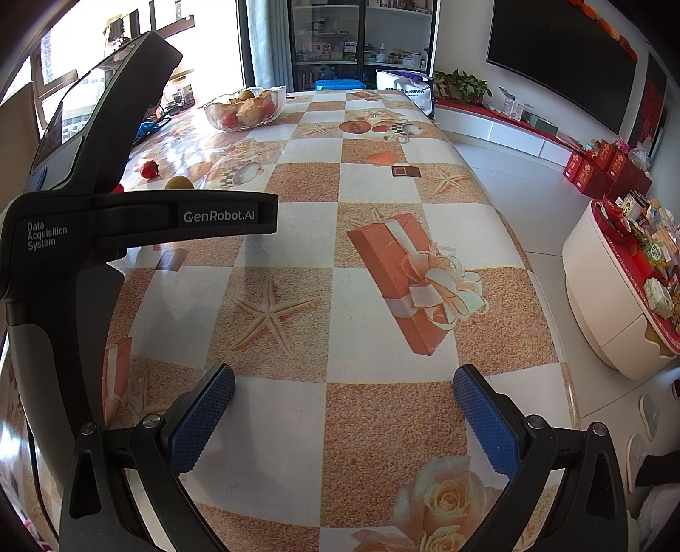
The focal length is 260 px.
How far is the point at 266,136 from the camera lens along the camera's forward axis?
0.901 ft

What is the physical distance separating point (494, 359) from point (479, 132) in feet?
6.69

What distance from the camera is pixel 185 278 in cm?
14.5

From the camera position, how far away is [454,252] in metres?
0.15

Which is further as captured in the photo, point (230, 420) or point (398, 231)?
point (398, 231)

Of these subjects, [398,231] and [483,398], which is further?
[398,231]

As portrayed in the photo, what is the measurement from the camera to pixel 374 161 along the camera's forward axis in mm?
223

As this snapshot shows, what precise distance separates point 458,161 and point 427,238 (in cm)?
13.5

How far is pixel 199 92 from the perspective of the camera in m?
0.92

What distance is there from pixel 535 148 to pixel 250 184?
236.2 centimetres

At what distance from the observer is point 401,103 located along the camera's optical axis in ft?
1.17

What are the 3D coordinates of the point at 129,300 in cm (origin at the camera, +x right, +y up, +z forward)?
(-14.4, -0.7, 13.4)

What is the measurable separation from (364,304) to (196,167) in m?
0.25

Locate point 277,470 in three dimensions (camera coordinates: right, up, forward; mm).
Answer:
(-27, -74, 87)

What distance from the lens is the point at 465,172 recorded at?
212 millimetres

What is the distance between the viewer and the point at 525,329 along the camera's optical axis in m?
0.12

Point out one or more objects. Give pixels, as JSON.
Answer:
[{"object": "pear", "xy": [179, 183]}, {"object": "white cabinet", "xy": [612, 297]}]

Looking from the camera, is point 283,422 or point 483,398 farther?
point 283,422
